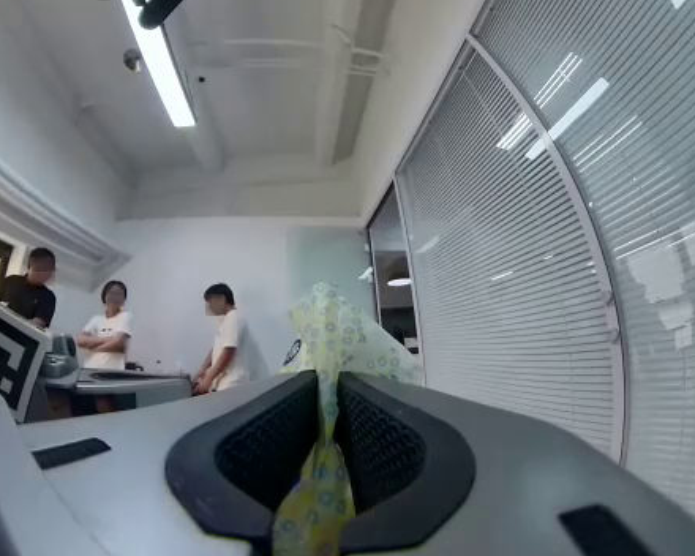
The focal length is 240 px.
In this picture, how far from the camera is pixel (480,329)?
1.0 m

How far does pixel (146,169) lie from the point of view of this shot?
2.3 m

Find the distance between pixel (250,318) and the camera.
2.2 m

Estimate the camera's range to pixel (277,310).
2.2 m

